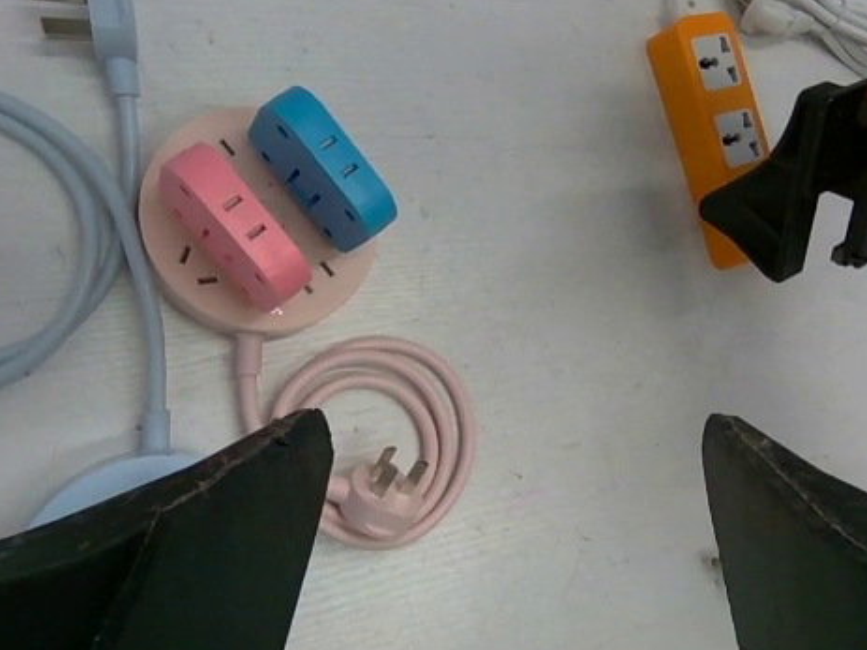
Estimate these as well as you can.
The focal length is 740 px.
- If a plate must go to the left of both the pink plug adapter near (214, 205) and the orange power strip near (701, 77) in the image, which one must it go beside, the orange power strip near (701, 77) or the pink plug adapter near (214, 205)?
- the pink plug adapter
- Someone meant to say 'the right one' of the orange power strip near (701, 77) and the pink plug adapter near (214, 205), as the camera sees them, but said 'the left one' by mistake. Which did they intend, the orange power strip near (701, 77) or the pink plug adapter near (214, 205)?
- the orange power strip
